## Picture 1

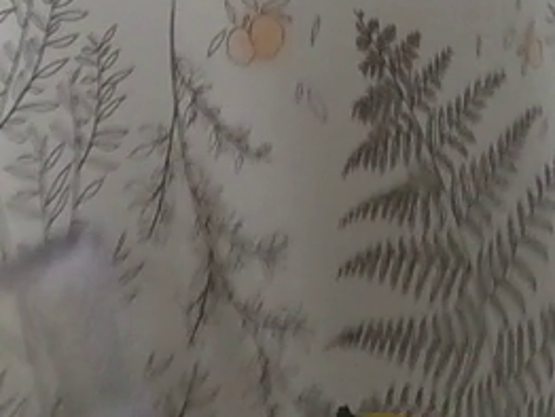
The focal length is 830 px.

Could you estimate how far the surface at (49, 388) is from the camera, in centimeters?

17.3

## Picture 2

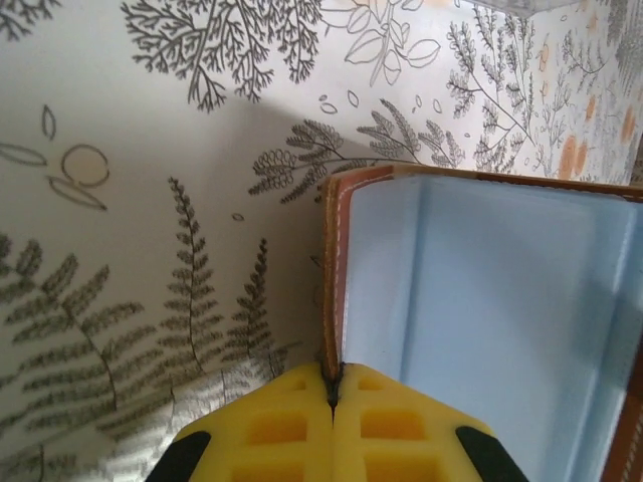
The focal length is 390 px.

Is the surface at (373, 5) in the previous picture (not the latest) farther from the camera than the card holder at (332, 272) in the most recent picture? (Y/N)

Y

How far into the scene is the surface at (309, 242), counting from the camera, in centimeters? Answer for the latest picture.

11.2

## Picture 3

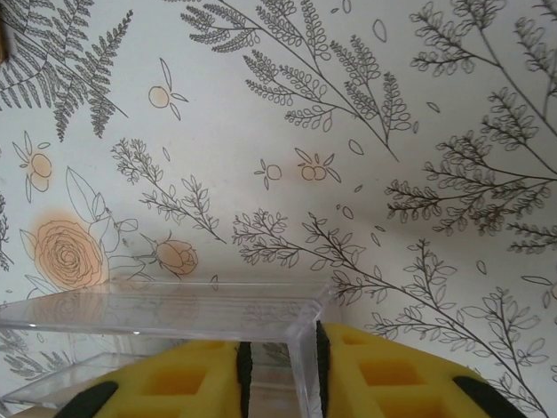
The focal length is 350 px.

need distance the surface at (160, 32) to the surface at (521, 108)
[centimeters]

12.3

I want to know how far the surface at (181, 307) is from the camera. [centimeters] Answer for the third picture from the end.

18.9

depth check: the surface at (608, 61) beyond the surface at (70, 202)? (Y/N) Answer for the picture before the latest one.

Y

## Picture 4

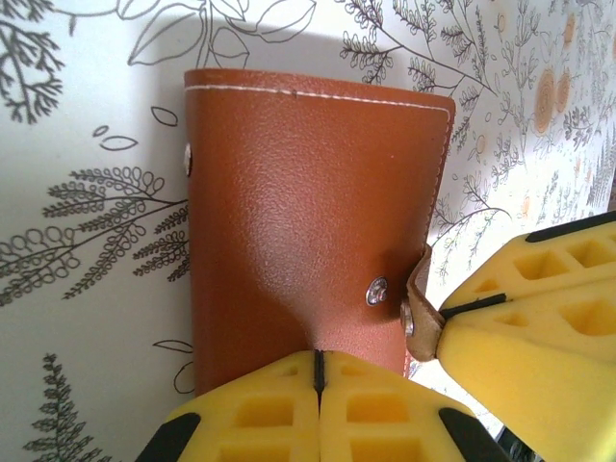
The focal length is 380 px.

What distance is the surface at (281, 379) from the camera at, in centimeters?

7.4

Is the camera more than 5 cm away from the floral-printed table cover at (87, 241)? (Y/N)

Y

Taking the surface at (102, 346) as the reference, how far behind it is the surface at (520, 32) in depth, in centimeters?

11.7

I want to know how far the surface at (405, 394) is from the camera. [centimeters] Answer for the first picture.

23.1

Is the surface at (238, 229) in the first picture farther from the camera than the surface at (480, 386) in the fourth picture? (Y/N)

Y

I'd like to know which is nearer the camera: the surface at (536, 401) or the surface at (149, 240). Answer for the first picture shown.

surface at (149, 240)

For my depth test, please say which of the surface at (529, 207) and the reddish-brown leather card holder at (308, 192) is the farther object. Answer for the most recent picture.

surface at (529, 207)

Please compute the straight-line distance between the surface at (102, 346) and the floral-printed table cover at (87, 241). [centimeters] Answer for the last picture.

2.1

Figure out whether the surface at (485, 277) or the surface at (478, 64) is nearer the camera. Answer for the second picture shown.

surface at (485, 277)

